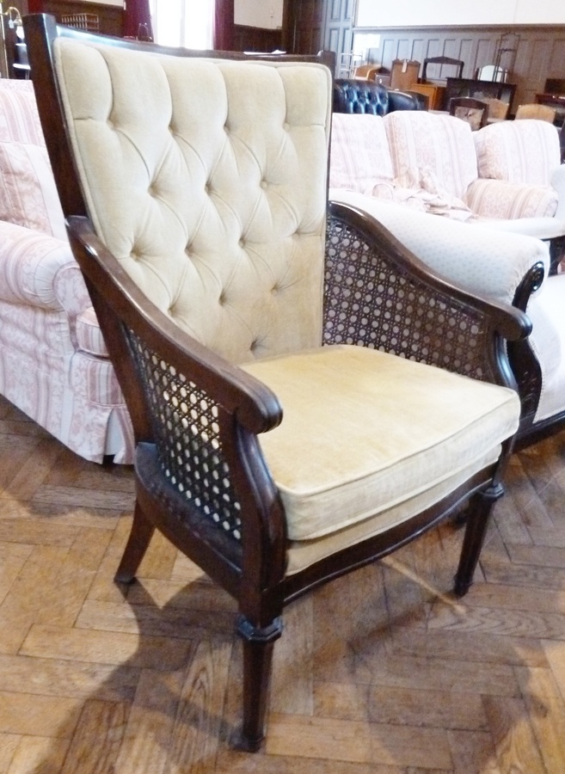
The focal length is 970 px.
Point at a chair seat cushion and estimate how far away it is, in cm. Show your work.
Position in the image: (371, 433)
Edge pixels: (262, 449), (518, 408)
Size in pixels = √((518 − 262)² + (449 − 408)²) = 259 px
Actual size ≈ 46.6 cm
Distance = focal length × actual size / size in pixels = 970 × 46.6 / 259 = 174.5 cm
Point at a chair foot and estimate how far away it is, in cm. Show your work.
Position in the image: (256, 678)
Edge pixels: (251, 752), (260, 628)
Size in pixels = √((260 − 251)² + (752 − 628)²) = 124 px
Actual size ≈ 21.2 cm
Distance = focal length × actual size / size in pixels = 970 × 21.2 / 124 = 165.8 cm
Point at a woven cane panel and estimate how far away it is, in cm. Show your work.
Position in the image: (188, 439)
Edge pixels: (130, 331), (236, 539)
Size in pixels = √((236 − 130)² + (539 − 331)²) = 233 px
Actual size ≈ 40.6 cm
Distance = focal length × actual size / size in pixels = 970 × 40.6 / 233 = 169.0 cm
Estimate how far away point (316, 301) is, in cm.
219.0
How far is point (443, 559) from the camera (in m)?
2.30
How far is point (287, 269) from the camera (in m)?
2.13
